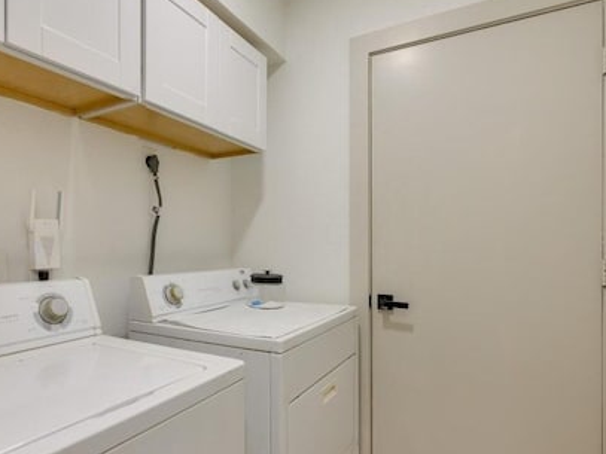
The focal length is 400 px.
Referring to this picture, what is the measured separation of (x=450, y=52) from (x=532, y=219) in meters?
0.78

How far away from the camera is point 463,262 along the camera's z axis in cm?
172

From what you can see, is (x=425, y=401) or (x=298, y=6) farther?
(x=298, y=6)

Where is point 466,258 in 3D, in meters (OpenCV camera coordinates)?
(0.67, 0.14, 1.72)

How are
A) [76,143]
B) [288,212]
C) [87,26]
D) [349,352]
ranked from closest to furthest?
[87,26], [76,143], [349,352], [288,212]

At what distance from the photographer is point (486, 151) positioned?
1.71 meters

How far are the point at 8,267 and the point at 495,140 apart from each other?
1.81m

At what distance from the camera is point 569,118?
160 centimetres

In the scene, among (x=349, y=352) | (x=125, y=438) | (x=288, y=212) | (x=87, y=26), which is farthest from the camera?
(x=288, y=212)

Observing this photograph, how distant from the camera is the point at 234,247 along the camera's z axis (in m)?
2.19

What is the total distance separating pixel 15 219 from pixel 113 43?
0.61m

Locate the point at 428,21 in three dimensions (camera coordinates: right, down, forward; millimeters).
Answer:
(528, -882, 1831)

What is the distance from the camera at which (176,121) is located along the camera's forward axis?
145 centimetres

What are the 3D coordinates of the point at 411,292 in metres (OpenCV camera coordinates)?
(0.47, 0.30, 1.80)

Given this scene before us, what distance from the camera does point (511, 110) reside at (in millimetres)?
1686

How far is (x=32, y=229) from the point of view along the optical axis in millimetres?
1163

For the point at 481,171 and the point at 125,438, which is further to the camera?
the point at 481,171

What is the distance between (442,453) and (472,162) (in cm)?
124

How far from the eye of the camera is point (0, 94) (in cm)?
113

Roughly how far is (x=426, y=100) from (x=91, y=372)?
5.45 feet

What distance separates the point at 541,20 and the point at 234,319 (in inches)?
64.6

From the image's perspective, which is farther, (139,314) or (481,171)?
(481,171)

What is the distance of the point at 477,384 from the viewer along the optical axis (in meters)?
1.68
